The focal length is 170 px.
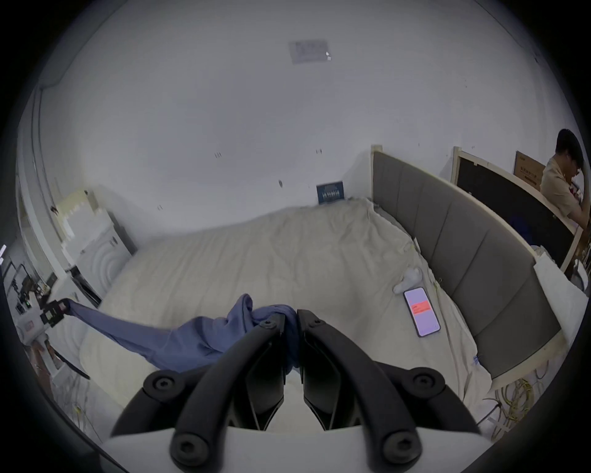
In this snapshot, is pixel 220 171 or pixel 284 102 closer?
pixel 284 102

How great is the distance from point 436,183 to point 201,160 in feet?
4.04

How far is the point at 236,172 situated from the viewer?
1021 millimetres

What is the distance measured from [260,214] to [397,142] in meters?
1.06

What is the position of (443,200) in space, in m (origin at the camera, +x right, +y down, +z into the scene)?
(0.462, -0.114, 0.412)

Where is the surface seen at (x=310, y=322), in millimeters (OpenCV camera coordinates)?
(8, 46, 86)

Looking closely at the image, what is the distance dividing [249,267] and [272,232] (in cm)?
26.3

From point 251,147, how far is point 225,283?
0.77 m

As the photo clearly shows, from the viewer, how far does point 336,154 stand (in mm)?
986

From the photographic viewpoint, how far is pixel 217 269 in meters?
0.78

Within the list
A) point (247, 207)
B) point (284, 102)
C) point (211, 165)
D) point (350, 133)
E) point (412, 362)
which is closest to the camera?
point (412, 362)

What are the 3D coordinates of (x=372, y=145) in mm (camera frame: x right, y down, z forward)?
(474, -564, 919)

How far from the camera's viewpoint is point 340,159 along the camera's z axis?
3.287 feet

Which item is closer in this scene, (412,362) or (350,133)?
(412,362)

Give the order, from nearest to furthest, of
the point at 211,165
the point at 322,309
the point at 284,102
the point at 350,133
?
the point at 322,309, the point at 284,102, the point at 350,133, the point at 211,165

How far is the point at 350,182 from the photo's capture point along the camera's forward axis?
3.570 feet

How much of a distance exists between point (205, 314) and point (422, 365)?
0.74 m

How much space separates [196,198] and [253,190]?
1.404 feet

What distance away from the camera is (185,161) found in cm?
93.9

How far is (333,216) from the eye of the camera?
95.6 centimetres

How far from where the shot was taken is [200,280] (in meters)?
0.73

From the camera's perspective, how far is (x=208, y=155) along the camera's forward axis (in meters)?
0.94

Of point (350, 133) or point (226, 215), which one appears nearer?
point (350, 133)
